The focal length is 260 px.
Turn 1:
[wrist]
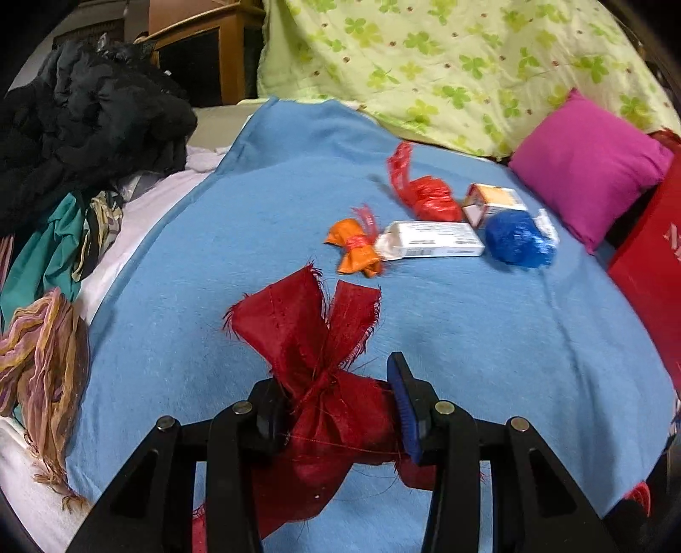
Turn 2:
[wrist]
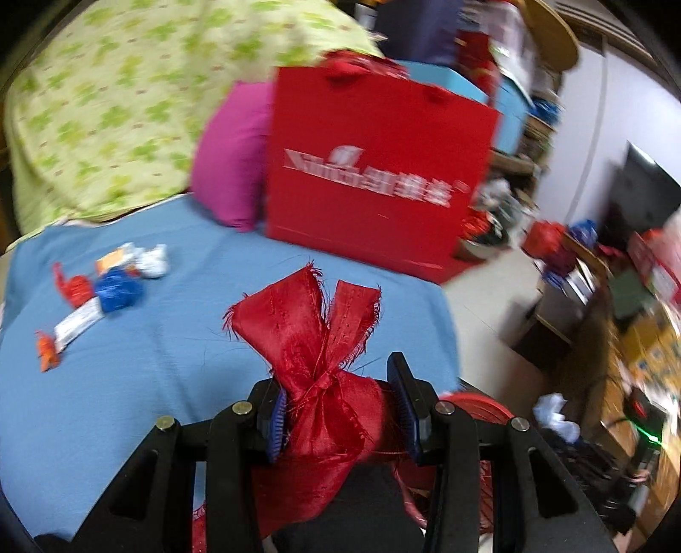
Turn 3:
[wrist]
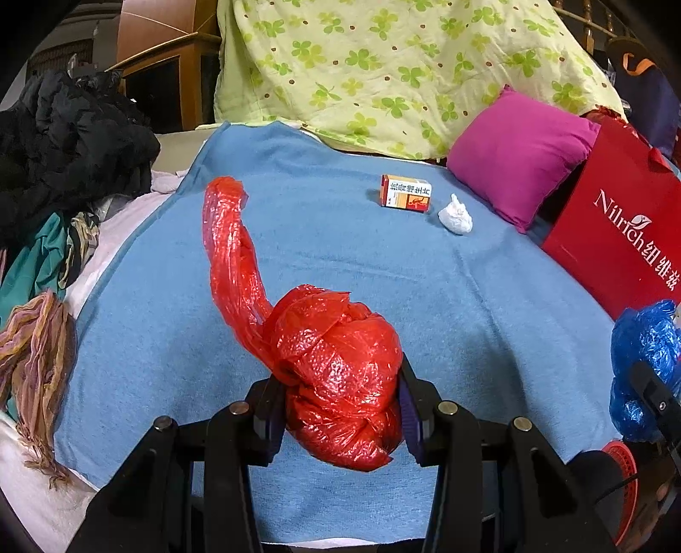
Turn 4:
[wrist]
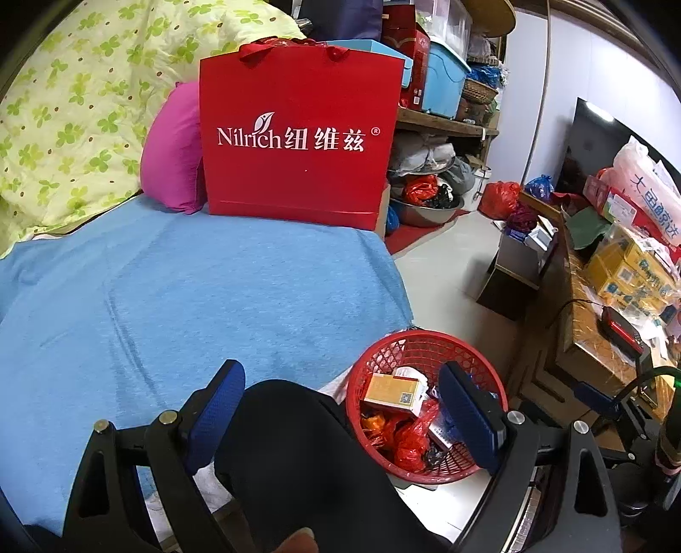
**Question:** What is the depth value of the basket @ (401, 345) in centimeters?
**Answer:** 40.7

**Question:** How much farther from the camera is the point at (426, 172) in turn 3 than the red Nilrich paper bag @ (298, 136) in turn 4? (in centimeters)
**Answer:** 28.8

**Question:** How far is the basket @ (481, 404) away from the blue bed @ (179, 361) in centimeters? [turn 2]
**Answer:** 46.2

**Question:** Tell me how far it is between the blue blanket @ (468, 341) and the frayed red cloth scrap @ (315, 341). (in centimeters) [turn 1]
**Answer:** 16.7

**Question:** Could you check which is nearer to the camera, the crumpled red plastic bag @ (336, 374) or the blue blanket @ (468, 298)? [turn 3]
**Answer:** crumpled red plastic bag

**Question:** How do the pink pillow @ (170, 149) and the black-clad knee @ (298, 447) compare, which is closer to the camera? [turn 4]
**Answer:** black-clad knee

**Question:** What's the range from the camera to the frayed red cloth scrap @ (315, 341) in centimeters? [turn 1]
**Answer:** 10.0

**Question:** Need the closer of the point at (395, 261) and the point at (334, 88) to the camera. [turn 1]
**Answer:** point at (395, 261)

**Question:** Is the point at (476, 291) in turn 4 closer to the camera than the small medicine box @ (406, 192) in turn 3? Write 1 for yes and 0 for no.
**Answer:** 0

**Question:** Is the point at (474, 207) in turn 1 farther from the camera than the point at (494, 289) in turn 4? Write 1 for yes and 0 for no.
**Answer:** 0

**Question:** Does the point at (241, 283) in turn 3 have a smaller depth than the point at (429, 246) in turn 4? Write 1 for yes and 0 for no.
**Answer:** 1

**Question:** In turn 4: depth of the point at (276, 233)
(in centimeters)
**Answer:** 44.8

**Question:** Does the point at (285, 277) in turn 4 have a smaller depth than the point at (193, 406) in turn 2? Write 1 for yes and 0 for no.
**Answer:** 0

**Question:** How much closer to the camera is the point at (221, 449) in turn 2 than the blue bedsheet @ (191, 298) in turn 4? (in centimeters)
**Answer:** 26.1

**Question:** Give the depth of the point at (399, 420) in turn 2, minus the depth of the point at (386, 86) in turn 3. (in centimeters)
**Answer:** -63.5

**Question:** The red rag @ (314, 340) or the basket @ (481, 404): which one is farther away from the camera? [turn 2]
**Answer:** basket

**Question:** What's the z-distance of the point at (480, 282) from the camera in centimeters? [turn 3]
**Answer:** 31.4

